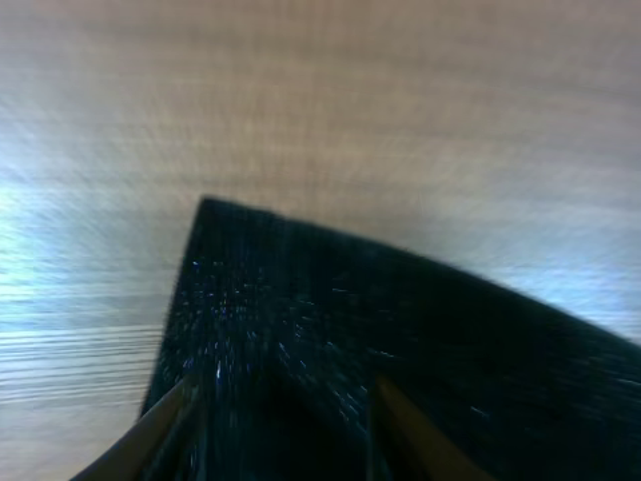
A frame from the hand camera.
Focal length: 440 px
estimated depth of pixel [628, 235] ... 29 cm
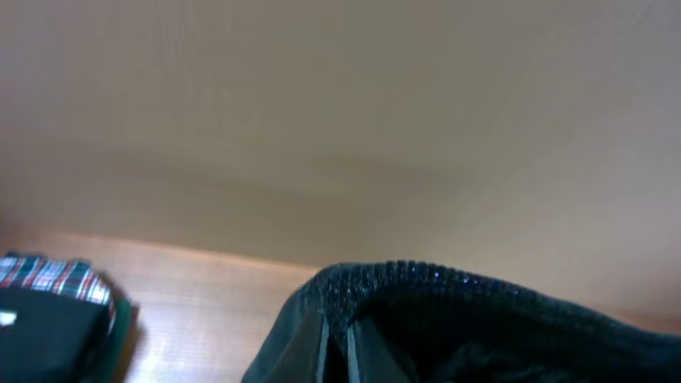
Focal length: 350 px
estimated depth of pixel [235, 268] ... 61 cm
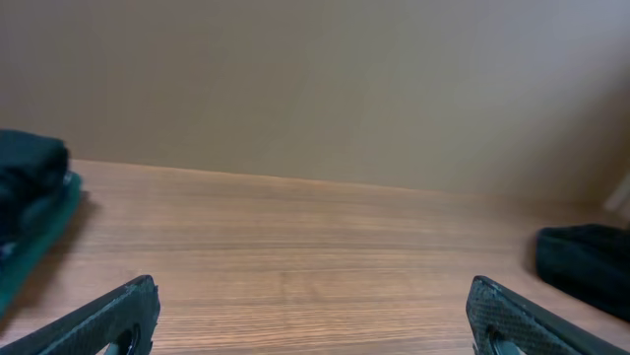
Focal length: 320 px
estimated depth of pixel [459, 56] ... 61 cm
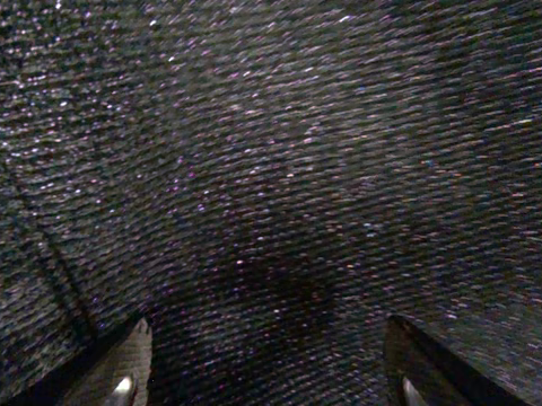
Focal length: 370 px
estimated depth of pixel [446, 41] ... 11 cm
